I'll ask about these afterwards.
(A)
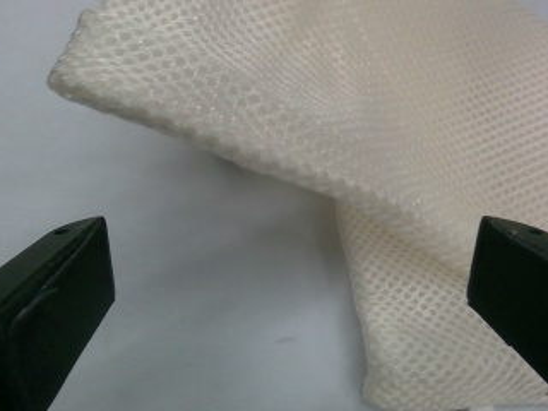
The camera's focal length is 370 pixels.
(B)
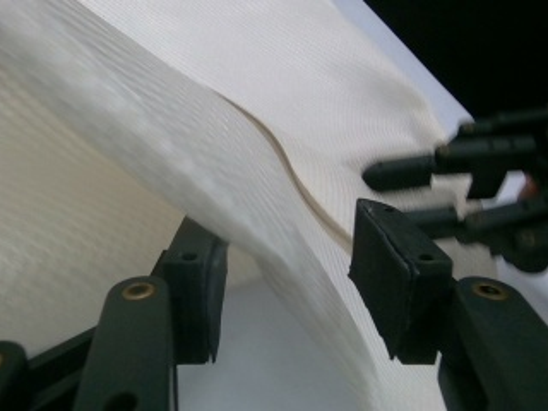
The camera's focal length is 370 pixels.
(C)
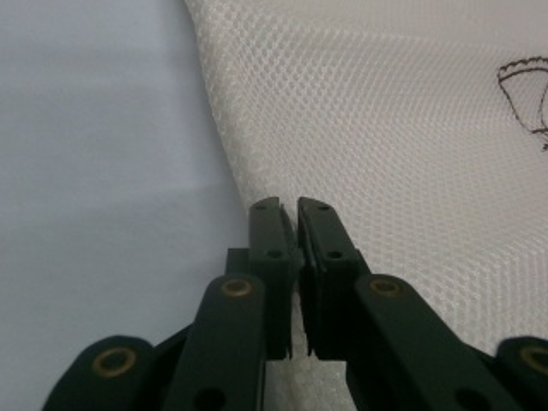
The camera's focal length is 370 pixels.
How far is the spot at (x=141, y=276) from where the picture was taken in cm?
approximately 11.6 centimetres
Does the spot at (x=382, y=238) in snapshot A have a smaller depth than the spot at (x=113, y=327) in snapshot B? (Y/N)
N
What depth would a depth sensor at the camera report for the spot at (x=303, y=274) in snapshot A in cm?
approximately 17.4 centimetres
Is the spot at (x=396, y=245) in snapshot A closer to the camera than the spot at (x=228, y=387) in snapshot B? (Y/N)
N
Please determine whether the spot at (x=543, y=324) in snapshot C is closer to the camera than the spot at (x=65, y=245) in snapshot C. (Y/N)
N
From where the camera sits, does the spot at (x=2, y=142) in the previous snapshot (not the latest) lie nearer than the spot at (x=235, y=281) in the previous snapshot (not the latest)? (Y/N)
Y
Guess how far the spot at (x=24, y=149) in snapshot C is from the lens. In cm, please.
approximately 11.6 centimetres
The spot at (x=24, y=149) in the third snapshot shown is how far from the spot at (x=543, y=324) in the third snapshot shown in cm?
approximately 21.8 centimetres
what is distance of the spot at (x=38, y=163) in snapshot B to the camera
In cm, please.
approximately 12.9 centimetres
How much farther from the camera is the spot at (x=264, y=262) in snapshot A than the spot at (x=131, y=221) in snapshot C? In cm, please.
5.2 centimetres
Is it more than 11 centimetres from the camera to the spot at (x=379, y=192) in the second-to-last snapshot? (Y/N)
Y
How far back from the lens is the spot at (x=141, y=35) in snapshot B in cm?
approximately 22.8 centimetres
